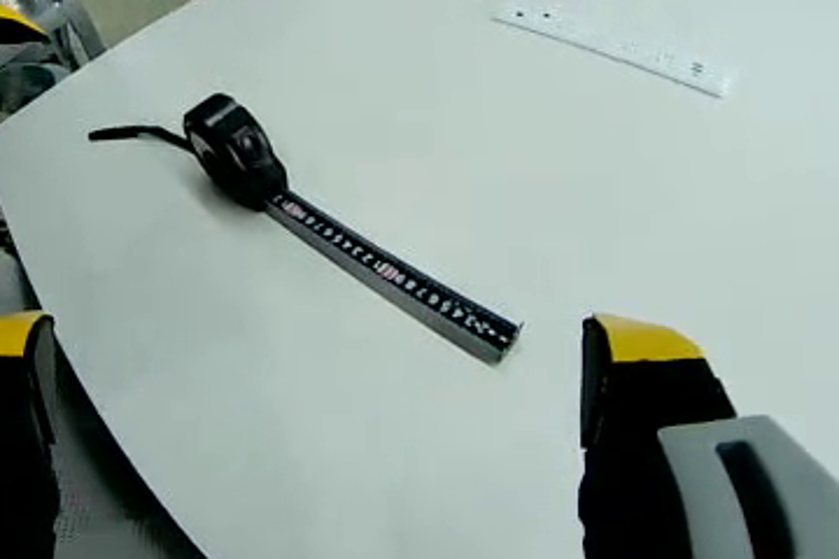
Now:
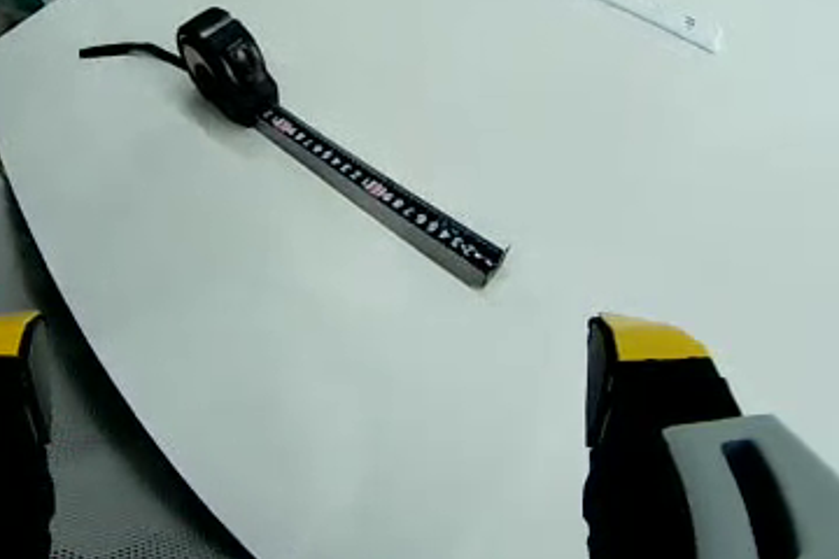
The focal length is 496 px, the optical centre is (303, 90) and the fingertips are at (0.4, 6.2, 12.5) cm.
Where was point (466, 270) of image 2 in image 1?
[480, 347]
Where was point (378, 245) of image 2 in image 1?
[390, 325]
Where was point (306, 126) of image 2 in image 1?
[316, 211]
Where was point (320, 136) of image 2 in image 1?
[331, 220]
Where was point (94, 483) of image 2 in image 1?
[110, 555]
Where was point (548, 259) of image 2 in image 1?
[560, 327]
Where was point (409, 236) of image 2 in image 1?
[421, 316]
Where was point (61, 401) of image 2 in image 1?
[74, 471]
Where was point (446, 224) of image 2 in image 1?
[459, 304]
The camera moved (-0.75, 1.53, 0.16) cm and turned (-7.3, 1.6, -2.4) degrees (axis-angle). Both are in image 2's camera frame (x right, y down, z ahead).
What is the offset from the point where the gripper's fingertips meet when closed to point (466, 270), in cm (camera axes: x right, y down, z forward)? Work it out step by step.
Match in image 1: (480, 347)
Lens distortion: too large to triangulate
Depth ≈ 28.4 cm
Right of the camera ≈ 10.2 cm
Down from the camera ≈ 11.2 cm
From the fingertips = (right, down, depth) - fingertips = (10.2, 11.2, 28.4) - (0.4, 6.2, 12.5) = (9.8, 5.0, 15.9) cm
Between the fingers? no
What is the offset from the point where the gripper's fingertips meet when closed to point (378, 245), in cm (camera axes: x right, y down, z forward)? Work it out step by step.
Match in image 1: (390, 325)
Lens distortion: too large to triangulate
Depth ≈ 31.9 cm
Right of the camera ≈ 5.1 cm
Down from the camera ≈ 10.4 cm
From the fingertips = (right, down, depth) - fingertips = (5.1, 10.4, 31.9) - (0.4, 6.2, 12.5) = (4.7, 4.2, 19.4) cm
Between the fingers? no
